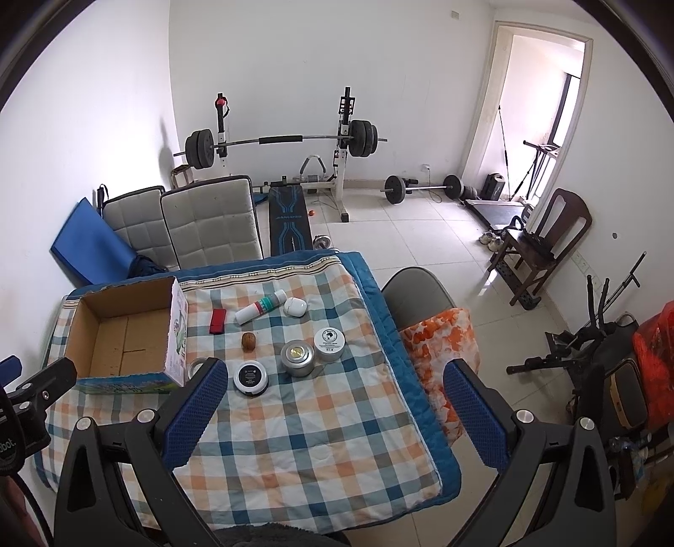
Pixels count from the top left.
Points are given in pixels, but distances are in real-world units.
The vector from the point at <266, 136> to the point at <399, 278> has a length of 79.2 inches.
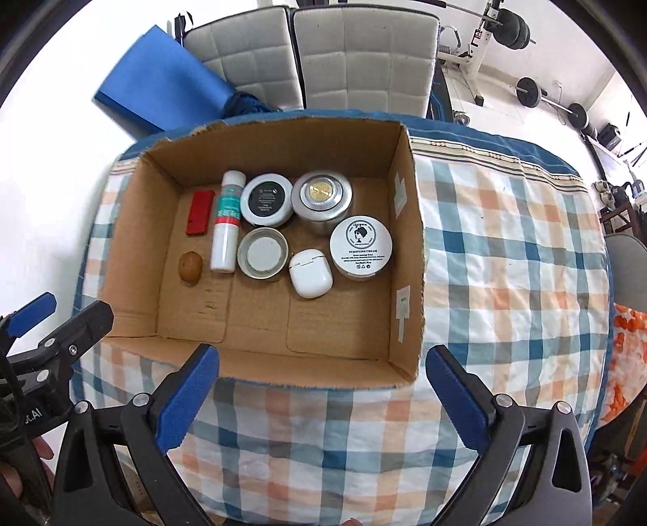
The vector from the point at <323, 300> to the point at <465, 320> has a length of 7.3 inches.
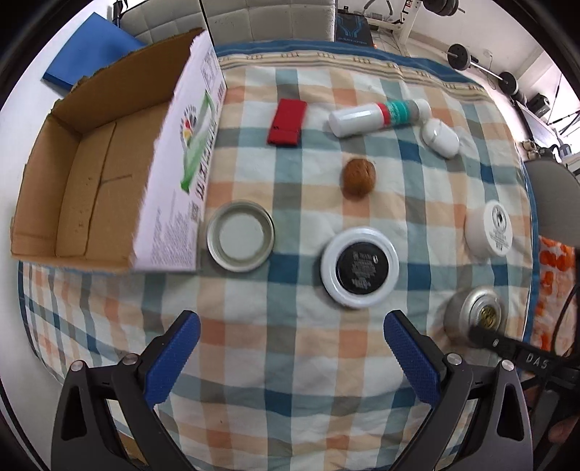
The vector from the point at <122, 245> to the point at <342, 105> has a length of 12.5 inches.
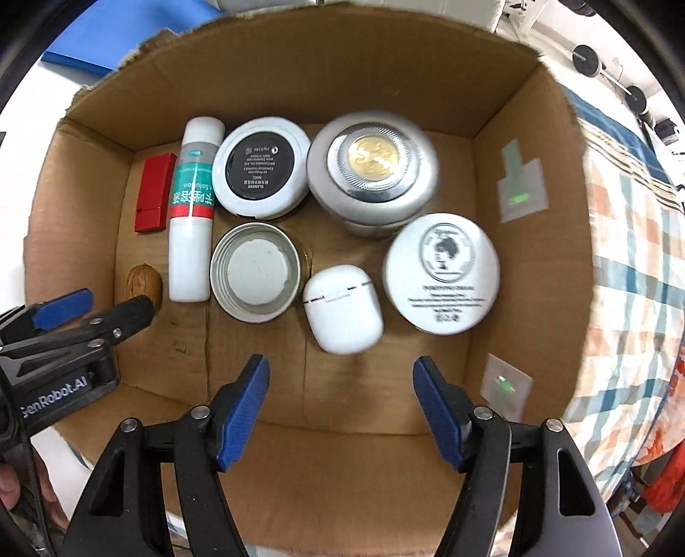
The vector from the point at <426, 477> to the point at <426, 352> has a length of 3.8 inches.
